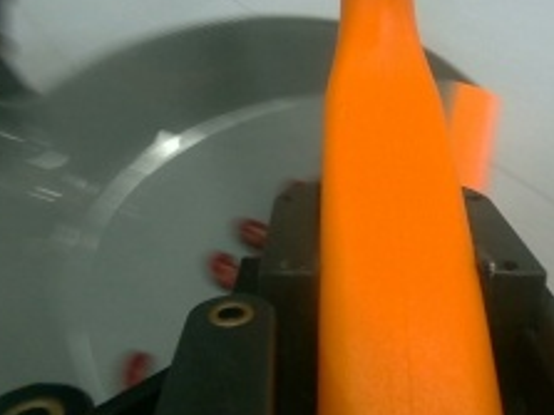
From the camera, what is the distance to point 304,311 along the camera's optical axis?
3.11 inches

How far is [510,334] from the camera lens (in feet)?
0.25

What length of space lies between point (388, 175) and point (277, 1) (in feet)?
0.75

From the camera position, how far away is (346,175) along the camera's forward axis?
0.286ft

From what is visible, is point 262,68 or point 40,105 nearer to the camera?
point 40,105

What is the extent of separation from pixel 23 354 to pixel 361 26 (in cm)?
14.4

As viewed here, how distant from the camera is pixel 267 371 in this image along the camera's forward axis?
6.2 centimetres

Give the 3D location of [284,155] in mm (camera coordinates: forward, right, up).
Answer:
(210, 4, 20)

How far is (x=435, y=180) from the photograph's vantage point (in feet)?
0.28

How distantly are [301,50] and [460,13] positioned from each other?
0.08 metres

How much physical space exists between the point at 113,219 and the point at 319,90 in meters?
0.10

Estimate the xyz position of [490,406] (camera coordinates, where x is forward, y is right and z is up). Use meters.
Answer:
(0.064, 0.026, -0.024)

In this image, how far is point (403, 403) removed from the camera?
0.06 meters

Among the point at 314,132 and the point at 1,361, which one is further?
the point at 314,132

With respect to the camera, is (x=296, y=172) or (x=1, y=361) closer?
(x=1, y=361)

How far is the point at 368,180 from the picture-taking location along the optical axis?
0.09 metres

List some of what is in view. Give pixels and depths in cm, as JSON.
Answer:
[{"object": "orange spatula", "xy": [396, 209], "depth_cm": 8.1}, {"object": "pan", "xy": [113, 262], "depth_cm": 19.5}]

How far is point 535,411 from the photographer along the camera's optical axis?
71 millimetres
